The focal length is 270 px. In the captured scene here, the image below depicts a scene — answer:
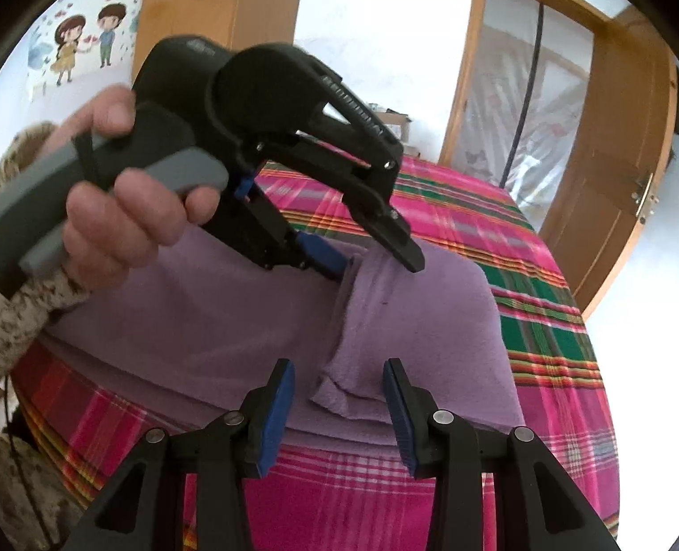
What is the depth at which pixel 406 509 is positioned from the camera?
8.6cm

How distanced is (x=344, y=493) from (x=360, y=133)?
159 millimetres

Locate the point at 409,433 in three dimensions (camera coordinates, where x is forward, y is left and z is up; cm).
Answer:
(7.1, -2.2, -4.8)

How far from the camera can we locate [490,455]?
59 mm

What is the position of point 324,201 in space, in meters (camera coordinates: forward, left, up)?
(0.331, 0.019, 0.093)

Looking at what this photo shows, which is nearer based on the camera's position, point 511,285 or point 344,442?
point 344,442

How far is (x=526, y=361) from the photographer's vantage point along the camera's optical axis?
0.165 metres

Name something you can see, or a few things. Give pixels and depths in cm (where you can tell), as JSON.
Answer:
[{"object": "purple fleece cloth", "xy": [201, 318], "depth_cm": 15.3}, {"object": "wooden door", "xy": [609, 202]}, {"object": "sleeve", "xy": [14, 326]}]

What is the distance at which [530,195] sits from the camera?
1.578 metres

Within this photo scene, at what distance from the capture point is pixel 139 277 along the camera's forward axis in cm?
16.6

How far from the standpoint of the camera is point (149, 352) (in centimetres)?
12.9

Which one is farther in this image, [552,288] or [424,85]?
[424,85]

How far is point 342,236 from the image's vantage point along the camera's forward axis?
0.880 ft

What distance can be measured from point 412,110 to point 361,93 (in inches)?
11.78

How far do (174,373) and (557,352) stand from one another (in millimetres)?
285

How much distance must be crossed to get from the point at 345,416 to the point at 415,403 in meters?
0.046

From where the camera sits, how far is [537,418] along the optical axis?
125 mm

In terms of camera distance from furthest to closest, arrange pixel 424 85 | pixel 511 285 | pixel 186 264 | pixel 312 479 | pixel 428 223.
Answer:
pixel 424 85 > pixel 428 223 > pixel 511 285 > pixel 186 264 > pixel 312 479
